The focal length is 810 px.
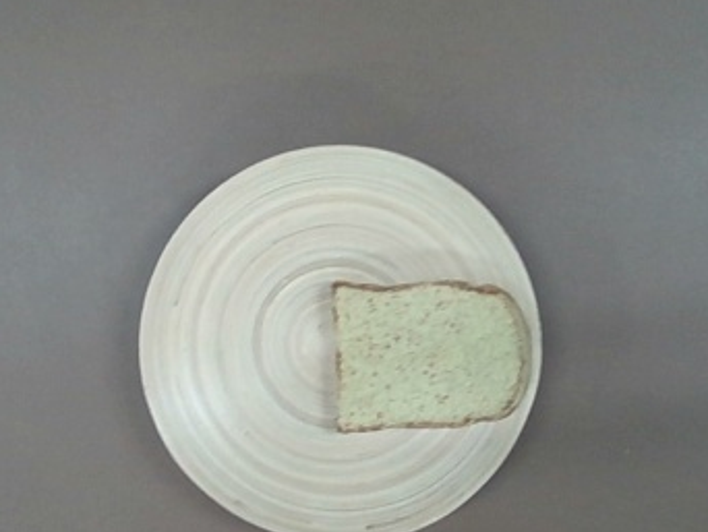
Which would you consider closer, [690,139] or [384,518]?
[384,518]

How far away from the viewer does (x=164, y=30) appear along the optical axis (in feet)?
2.098

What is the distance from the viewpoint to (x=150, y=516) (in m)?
0.638

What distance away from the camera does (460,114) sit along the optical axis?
25.65 inches

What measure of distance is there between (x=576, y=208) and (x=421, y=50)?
174 millimetres

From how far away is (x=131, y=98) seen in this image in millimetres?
638

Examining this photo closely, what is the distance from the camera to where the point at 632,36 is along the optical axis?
2.150ft

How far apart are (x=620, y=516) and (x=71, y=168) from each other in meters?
0.526

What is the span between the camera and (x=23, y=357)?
632mm

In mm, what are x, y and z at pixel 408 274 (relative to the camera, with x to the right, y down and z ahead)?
(41, 8, 626)

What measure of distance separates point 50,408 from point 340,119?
0.331 metres

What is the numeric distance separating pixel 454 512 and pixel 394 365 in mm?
144

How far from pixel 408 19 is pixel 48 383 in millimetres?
407

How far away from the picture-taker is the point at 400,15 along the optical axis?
649mm

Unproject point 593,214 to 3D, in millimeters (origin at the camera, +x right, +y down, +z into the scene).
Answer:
(188, -39, 655)

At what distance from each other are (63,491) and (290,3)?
1.419ft

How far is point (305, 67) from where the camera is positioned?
646 mm

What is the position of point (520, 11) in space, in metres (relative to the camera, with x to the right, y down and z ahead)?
(0.128, -0.195, 0.652)

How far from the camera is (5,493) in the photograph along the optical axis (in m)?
0.630

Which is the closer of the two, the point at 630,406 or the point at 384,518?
the point at 384,518
